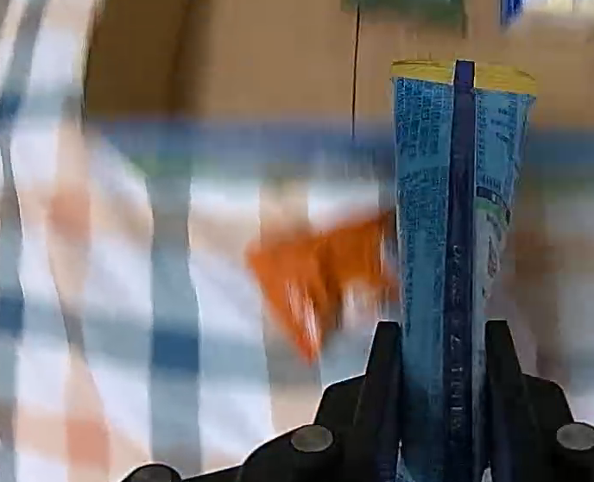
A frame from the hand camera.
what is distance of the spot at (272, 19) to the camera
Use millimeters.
It's about 353 millimeters away.

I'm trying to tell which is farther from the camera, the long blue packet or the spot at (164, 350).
The spot at (164, 350), I'd say.

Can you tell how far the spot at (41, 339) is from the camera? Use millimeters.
Looks like 326 millimeters.

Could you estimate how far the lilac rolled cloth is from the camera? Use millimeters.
No lilac rolled cloth in view, so I can't say.

